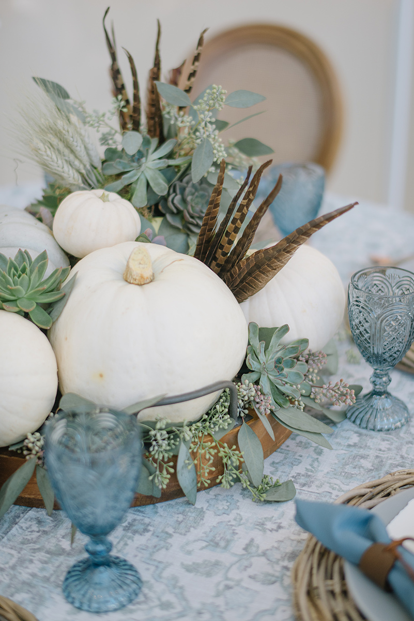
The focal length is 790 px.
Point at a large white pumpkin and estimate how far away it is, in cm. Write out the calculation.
Position in the image: (147, 331)
Edge pixels: (50, 329), (246, 333)
Size in the image = sqrt((246 - 50)^2 + (333 - 329)^2) = 196 px
Physical size ≈ 19.2 cm
Depth = focal length * physical size / size in the image = 790 * 19.2 / 196 = 77.4 cm
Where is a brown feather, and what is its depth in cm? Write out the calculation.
Position in the image: (273, 258)
Edge pixels: (230, 289), (355, 202)
Size in the image = sqrt((355 - 230)^2 + (289 - 202)^2) = 152 px
Physical size ≈ 16.4 cm
Depth = focal length * physical size / size in the image = 790 * 16.4 / 152 = 85.2 cm
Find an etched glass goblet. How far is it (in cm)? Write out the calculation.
Position in the image: (96, 499)
Edge pixels: (89, 411), (102, 610)
Size in the image = sqrt((102 - 89)^2 + (610 - 411)^2) = 199 px
Physical size ≈ 16.4 cm
Depth = focal length * physical size / size in the image = 790 * 16.4 / 199 = 65.1 cm
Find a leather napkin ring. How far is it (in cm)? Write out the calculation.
Position in the image: (378, 564)
Edge pixels: (377, 543), (381, 588)
Size in the image = sqrt((381 - 377)^2 + (588 - 543)^2) = 45 px
Physical size ≈ 3.7 cm
Depth = focal length * physical size / size in the image = 790 * 3.7 / 45 = 65.0 cm
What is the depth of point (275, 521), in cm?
77.3
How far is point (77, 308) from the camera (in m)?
0.791
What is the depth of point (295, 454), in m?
0.882
